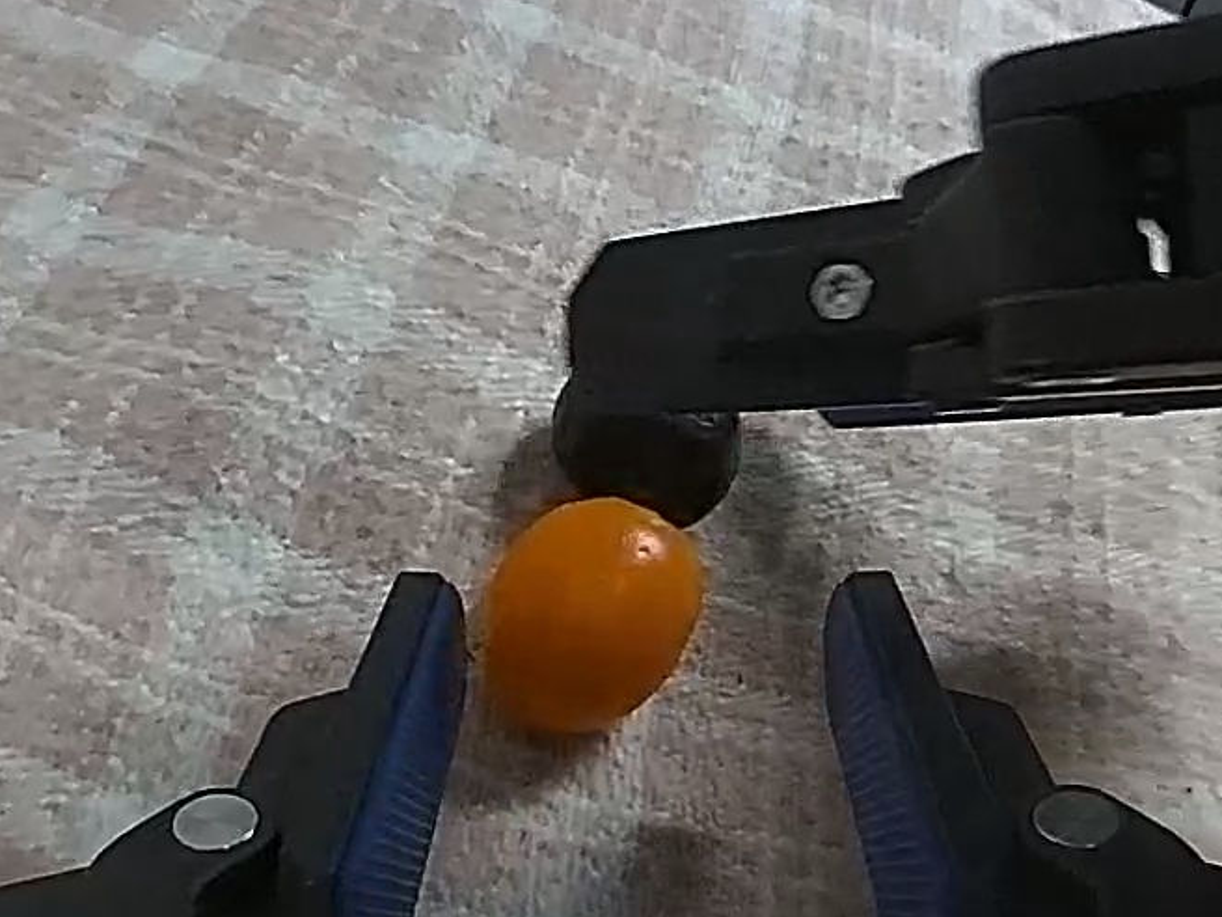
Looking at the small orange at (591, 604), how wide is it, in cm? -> That'd be about 2.3cm.
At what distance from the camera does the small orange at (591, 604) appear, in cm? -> 12.4cm, roughly.
